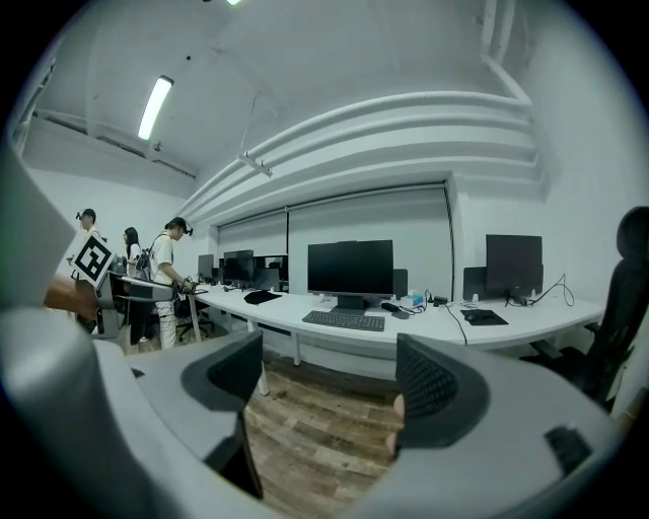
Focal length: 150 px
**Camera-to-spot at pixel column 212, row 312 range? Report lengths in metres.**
2.689

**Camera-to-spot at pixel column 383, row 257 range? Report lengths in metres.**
0.855

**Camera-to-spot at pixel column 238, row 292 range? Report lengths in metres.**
1.584

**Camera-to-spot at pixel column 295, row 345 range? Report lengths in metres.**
1.473

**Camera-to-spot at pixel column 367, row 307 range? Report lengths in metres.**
0.997

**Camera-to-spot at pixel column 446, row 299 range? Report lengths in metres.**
0.833

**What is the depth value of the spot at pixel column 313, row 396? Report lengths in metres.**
1.002

